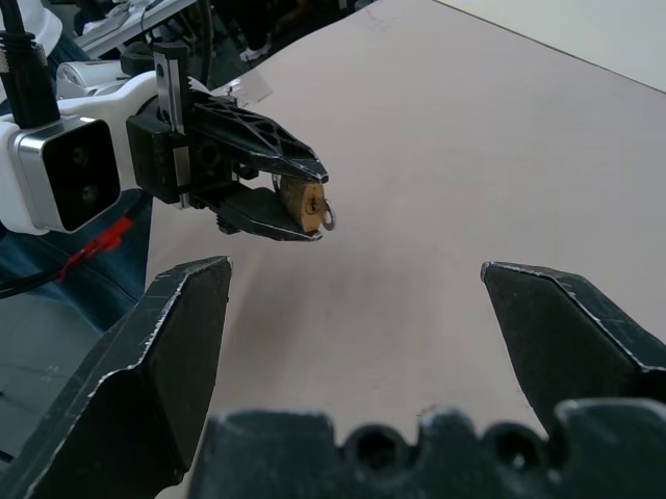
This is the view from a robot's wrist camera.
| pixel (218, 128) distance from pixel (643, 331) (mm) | 173 |
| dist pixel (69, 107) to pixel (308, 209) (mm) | 113 |
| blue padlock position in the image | Not in frame |
